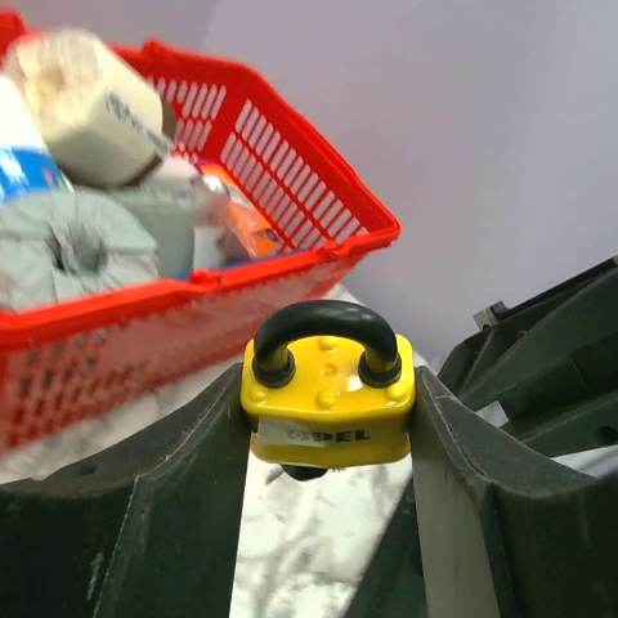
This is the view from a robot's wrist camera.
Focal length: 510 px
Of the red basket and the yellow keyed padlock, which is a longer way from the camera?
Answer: red basket
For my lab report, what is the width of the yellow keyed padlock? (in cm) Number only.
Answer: 4
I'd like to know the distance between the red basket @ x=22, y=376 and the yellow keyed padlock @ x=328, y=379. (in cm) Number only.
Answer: 29
